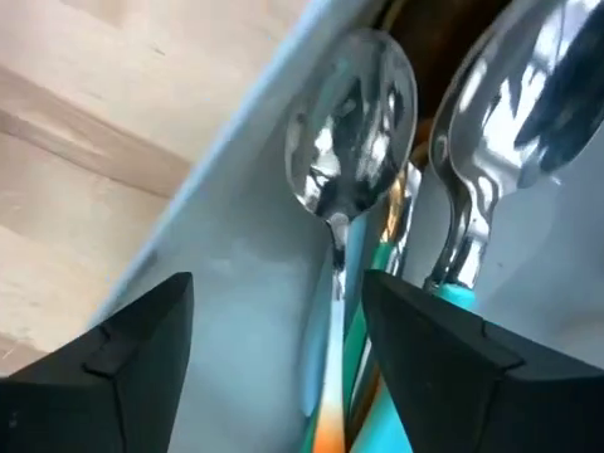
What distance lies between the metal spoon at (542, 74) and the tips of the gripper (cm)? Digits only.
8.9
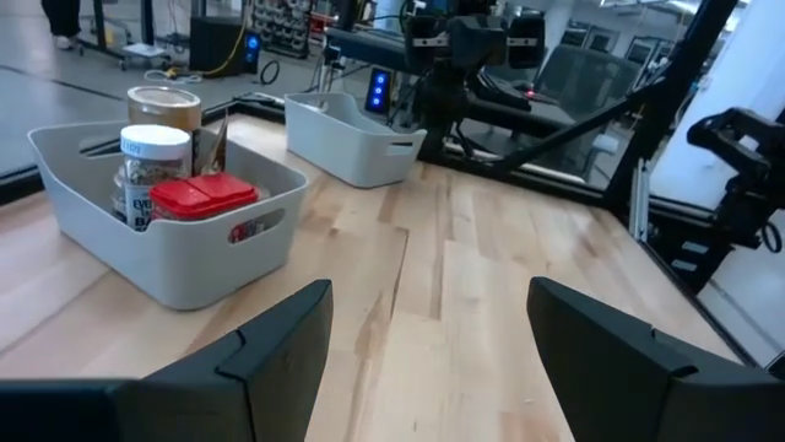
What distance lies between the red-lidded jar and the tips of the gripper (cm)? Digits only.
22.1
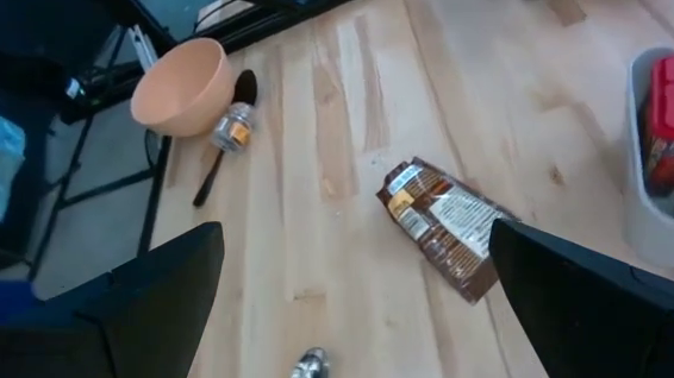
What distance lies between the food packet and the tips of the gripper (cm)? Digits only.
23.7
